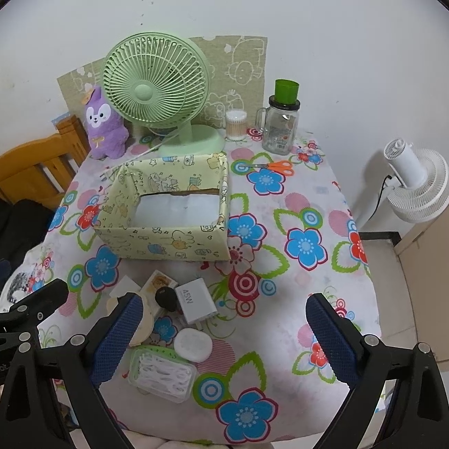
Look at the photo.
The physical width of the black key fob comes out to 0.032 m.
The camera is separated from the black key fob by 0.291 m.
